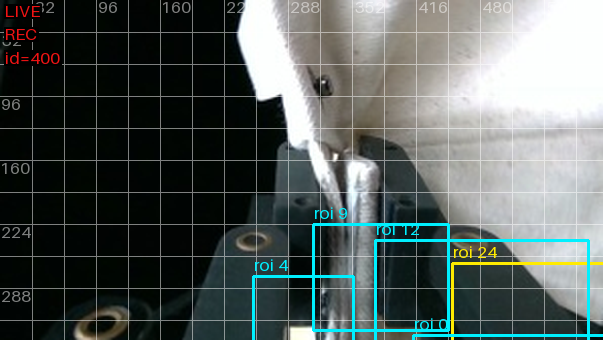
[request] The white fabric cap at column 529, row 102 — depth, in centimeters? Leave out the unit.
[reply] 16.1
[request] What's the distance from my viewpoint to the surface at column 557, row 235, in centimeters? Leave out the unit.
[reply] 16.6
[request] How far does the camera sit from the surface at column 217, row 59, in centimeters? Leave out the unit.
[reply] 110.4
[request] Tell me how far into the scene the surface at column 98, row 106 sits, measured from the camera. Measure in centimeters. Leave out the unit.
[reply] 97.7
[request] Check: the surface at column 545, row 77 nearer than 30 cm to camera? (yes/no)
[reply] yes
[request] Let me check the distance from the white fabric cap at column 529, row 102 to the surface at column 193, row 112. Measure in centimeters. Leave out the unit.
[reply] 100.2
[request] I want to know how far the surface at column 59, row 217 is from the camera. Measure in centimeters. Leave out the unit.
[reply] 97.3
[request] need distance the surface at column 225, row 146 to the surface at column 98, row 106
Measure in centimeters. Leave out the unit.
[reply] 32.1
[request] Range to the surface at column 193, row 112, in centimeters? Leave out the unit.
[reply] 109.0
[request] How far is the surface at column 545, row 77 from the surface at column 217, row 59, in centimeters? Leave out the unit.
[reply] 102.3
